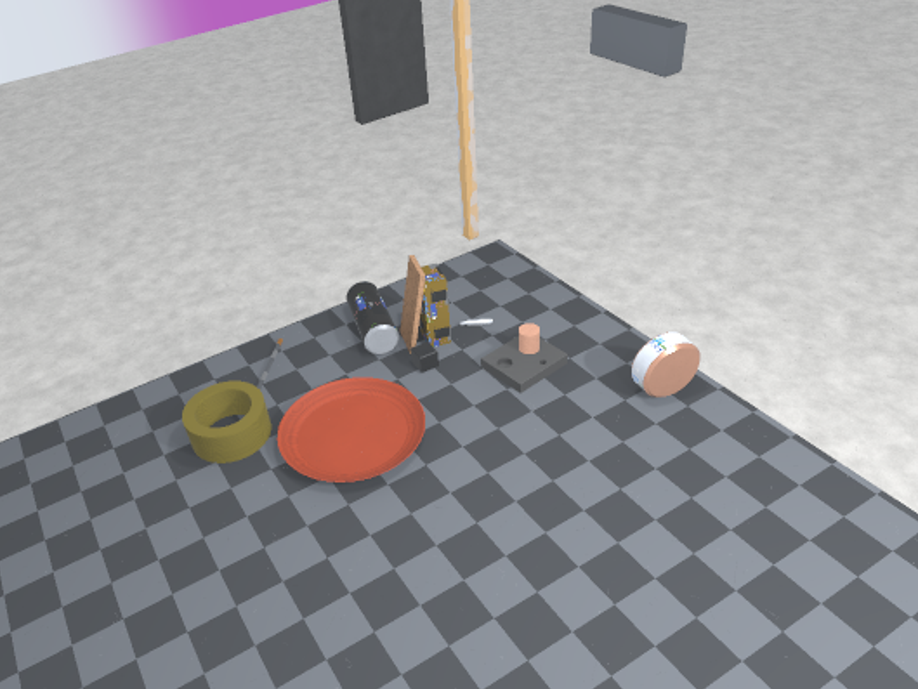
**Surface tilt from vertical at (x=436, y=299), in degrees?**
0

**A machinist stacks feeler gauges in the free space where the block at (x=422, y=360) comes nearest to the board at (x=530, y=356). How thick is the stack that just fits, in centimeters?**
6

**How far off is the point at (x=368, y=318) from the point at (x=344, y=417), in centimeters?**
17

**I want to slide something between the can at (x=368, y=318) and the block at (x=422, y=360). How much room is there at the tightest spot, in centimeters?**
4

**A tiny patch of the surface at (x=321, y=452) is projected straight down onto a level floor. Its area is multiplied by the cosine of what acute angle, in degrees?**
0

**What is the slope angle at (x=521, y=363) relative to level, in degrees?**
2

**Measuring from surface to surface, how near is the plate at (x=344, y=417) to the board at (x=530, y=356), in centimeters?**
12

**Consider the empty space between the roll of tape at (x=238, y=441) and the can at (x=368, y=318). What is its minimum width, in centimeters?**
18

